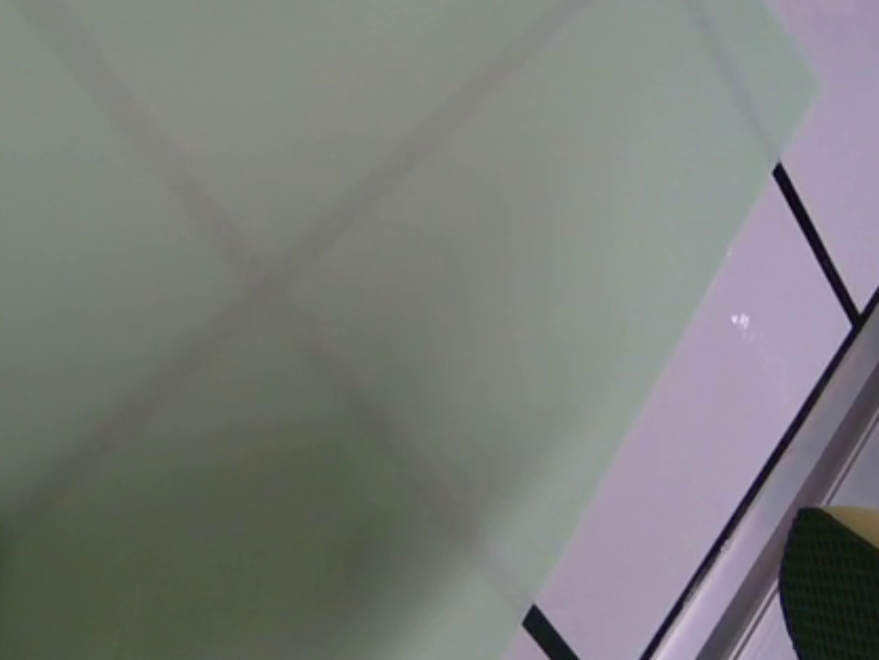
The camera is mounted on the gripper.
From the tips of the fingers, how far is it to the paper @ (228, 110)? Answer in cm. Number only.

5.9

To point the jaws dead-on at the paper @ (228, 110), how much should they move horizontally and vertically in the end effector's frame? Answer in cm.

2.1 left; 3.8 up

